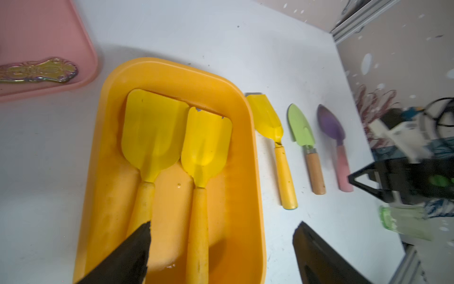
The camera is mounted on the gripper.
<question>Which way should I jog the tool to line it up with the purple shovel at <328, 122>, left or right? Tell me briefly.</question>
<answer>Right, judging by the image.</answer>
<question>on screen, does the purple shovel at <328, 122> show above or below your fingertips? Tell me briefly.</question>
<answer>The purple shovel at <328, 122> appears above the fingertips in the photo.</answer>
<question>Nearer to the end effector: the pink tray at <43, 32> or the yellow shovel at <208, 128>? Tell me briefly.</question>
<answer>Nearer: the yellow shovel</answer>
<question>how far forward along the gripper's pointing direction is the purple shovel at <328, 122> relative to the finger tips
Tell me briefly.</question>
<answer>Close to 12.1 in.</answer>
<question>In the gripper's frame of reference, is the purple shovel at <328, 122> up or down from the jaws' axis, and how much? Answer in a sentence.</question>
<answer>It's 2.3 in down.</answer>
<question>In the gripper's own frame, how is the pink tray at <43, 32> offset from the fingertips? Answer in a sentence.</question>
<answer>Shift 7.9 in left, 4.2 in up and 5.7 in forward.</answer>
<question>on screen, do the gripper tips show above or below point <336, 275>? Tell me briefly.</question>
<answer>In the shot, the gripper tips are above point <336, 275>.</answer>
